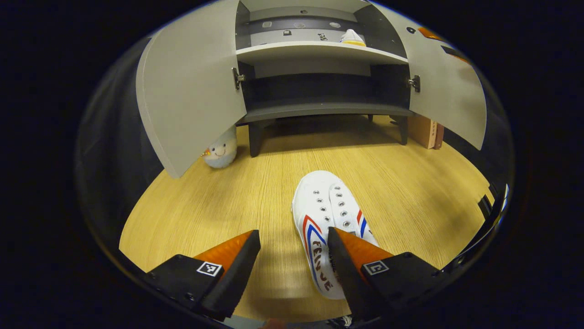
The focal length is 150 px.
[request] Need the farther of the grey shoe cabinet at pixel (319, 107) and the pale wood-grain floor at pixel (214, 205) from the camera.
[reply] The grey shoe cabinet.
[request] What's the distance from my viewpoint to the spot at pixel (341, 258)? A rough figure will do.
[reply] Approximately 9 cm.
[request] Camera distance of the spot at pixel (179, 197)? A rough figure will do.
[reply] Approximately 28 cm.
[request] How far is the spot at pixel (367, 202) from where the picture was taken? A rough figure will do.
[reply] Approximately 23 cm.
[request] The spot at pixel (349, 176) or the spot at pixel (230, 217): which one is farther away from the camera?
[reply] The spot at pixel (349, 176).
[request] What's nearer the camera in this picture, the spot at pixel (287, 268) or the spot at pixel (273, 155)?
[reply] The spot at pixel (287, 268).
